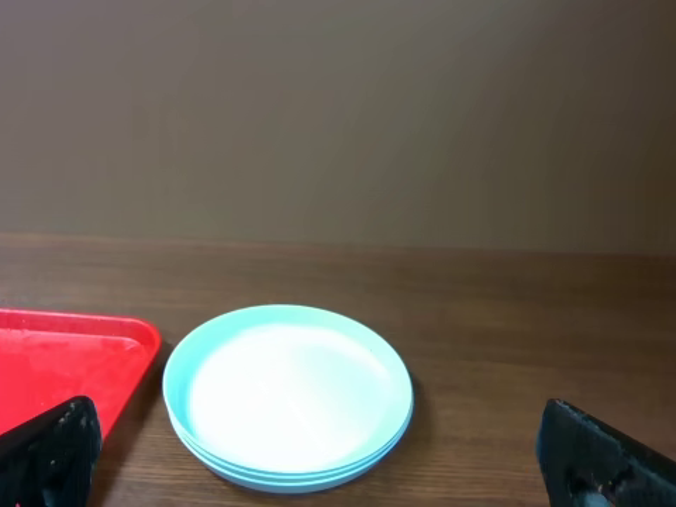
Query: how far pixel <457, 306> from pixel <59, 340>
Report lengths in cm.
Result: 39.2
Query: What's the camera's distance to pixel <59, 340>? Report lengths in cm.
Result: 40.0
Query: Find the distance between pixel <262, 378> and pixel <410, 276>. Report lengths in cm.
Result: 25.1
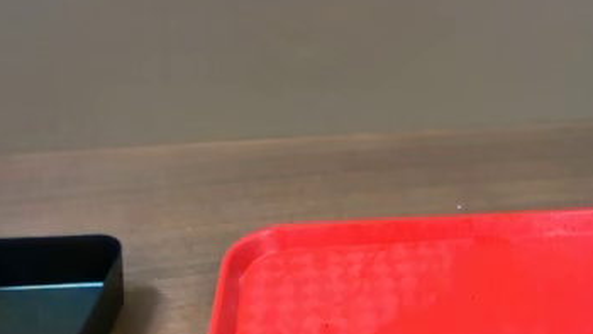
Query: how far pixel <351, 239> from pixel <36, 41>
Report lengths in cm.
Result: 37.9
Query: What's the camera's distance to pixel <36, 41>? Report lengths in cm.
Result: 57.5
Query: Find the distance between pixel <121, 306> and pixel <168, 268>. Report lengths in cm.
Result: 5.1
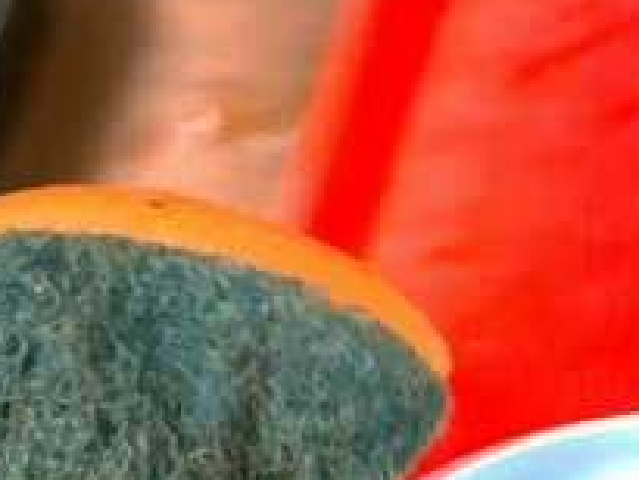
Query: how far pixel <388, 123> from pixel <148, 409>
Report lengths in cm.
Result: 14.5
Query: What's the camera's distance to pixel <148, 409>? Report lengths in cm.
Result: 8.1
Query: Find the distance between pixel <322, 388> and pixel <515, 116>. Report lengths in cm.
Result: 14.3
